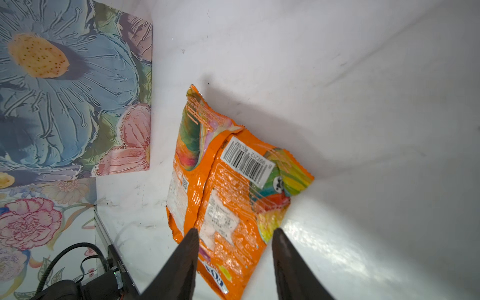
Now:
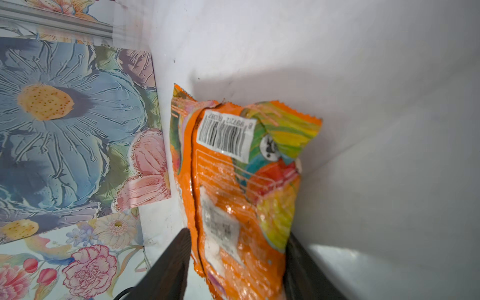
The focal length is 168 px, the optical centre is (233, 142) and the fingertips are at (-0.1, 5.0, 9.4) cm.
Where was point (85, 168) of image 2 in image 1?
[74, 133]
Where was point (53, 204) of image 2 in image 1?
[36, 162]
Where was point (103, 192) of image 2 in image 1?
[87, 157]
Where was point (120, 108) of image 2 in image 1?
[116, 78]
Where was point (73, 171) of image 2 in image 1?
[62, 133]
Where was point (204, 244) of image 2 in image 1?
[200, 226]
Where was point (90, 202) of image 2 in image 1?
[73, 164]
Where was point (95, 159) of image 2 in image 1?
[85, 125]
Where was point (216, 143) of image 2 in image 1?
[239, 167]
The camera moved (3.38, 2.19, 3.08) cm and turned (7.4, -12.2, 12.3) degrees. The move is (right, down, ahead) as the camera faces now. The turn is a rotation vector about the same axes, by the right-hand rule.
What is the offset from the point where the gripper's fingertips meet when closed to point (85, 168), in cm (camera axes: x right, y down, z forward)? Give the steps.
Match in image 1: (74, 133)
Lens distortion: small
With the camera's turn undone = (74, 133) rotated by (-7.4, 12.2, -12.3) degrees = (133, 180)
Disparity in x = 133 − 85 = 48 px
Pixels from centre = 133 − 233 = -100 px
Depth = (focal length × move right − pixels from centre × move ahead) / disparity = (168 × 3.38 − (-100) × 3.08) / 48 = (567.84 − (-308)) / 48 = 875.84 / 48 = 18.2 cm
Right of the camera = (x − centre x) × depth / focal length = (85 − 233) × 18.2 / 168 = -16.0 cm
Down from the camera = (y − centre y) × depth / focal length = (168 − 142) × 18.2 / 168 = 2.8 cm
Offset = (right, down, depth) − fingertips = (-16.0, 2.8, 18.2) − (-0.1, 5.0, 9.4) = (-15.9, -2.2, 8.8) cm
Would the fingertips close on that exact spot? no
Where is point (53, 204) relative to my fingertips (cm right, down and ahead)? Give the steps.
Match in image 1: (36, 162)
Lens distortion: small
With the camera's turn undone = (36, 162) rotated by (-7.4, 12.2, -12.3) degrees = (109, 211)
Disparity in x = 109 − 53 = 56 px
Pixels from centre = 109 − 233 = -124 px
Depth = (focal length × move right − pixels from centre × move ahead) / disparity = (168 × 3.38 − (-124) × 3.08) / 56 = (567.84 − (-381.92)) / 56 = 949.76 / 56 = 17.0 cm
Right of the camera ≈ -18.2 cm
Down from the camera ≈ 5.9 cm
Offset = (right, down, depth) − fingertips = (-18.2, 5.9, 17.0) − (-0.1, 5.0, 9.4) = (-18.1, 0.9, 7.6) cm
Would the fingertips close on that exact spot? no
